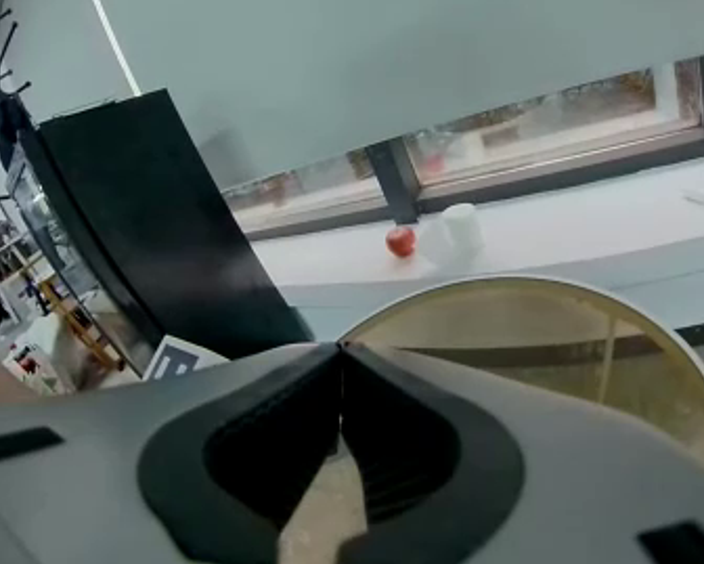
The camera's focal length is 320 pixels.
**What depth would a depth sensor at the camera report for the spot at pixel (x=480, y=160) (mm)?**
948

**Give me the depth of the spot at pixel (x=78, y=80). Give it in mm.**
1035

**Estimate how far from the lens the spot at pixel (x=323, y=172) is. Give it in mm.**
1317

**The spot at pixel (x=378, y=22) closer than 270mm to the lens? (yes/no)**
no

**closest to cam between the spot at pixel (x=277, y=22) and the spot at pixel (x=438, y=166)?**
spot at pixel (x=277, y=22)

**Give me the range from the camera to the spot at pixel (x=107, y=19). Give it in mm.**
756

